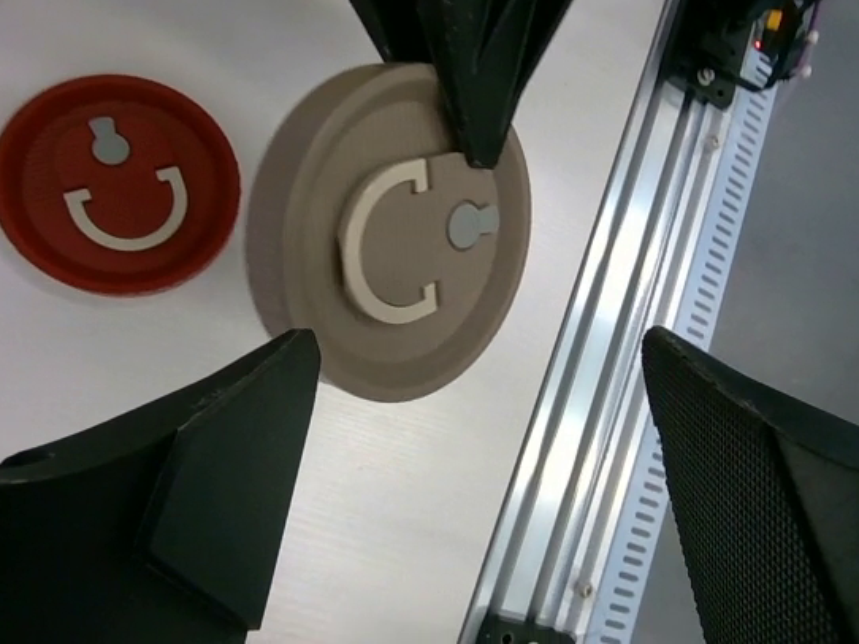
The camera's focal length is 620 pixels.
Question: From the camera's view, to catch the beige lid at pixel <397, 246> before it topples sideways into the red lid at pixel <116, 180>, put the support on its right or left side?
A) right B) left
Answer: B

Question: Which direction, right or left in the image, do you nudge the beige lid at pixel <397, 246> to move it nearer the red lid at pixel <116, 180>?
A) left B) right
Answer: A

